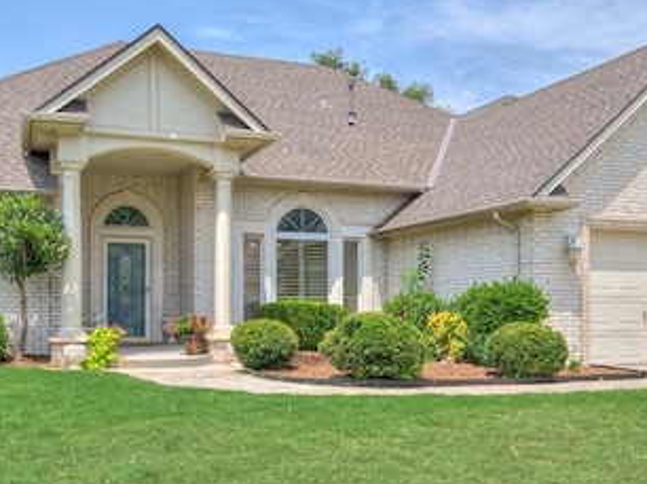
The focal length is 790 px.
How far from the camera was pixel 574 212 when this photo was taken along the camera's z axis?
1459 centimetres

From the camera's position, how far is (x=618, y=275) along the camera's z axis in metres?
15.1

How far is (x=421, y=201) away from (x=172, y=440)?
11384 millimetres

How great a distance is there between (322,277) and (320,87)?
241 inches

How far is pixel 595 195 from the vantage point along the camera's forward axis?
1483 cm

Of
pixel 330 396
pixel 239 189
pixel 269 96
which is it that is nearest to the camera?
pixel 330 396

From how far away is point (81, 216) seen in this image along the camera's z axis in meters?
15.9

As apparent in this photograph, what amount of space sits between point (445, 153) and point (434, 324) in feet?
20.8

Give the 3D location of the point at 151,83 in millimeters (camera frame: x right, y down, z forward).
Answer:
(-3171, -2912, 14684)

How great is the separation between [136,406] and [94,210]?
8792mm

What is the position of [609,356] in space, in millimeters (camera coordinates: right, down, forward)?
(5414, 2162, 14858)

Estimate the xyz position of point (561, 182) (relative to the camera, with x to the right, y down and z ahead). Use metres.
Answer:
(4.27, -1.06, 14.18)

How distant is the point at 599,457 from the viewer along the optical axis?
6.67 meters

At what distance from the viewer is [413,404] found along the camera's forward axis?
9221mm

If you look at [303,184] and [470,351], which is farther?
[303,184]

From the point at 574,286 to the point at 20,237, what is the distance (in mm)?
9953

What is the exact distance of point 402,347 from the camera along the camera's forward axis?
1163 cm

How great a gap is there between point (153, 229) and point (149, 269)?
0.88 m

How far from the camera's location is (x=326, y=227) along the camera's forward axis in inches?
702

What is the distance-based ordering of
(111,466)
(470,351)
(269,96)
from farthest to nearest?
(269,96), (470,351), (111,466)

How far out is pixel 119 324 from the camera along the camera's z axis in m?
17.0

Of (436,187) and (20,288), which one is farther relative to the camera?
(436,187)
